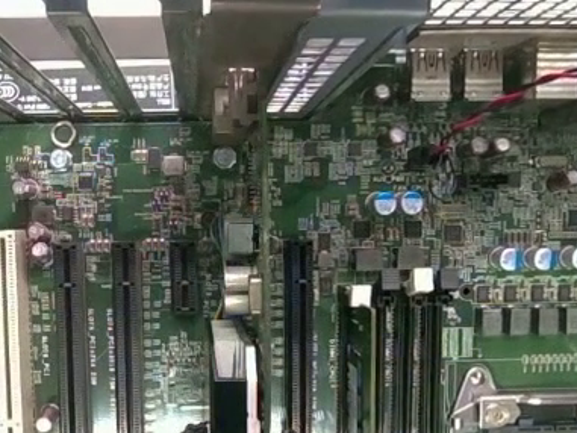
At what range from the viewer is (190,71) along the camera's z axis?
154mm

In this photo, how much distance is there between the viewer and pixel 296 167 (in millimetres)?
218

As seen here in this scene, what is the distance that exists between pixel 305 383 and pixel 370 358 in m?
0.03

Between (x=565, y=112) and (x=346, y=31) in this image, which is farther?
(x=565, y=112)

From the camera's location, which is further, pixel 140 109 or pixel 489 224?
pixel 489 224

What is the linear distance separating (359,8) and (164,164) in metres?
0.12

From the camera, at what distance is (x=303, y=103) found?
0.19 metres

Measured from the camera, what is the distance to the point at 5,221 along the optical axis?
20.2cm

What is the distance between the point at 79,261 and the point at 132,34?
107 millimetres

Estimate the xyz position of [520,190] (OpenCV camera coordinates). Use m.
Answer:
(0.083, -0.009, 0.229)

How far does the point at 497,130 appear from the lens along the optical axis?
0.743 feet

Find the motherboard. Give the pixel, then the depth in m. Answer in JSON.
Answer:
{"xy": [135, 200], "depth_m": 0.210}

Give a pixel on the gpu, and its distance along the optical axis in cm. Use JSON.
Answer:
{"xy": [233, 412], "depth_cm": 12.8}

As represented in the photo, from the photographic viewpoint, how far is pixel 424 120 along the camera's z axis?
222 mm

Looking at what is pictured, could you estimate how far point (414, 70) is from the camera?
0.681 ft

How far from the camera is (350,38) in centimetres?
12.5

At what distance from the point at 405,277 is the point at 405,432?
58 mm

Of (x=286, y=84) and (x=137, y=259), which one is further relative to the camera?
(x=137, y=259)

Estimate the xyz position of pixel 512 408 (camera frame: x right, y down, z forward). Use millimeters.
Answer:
(83, 71, 227)
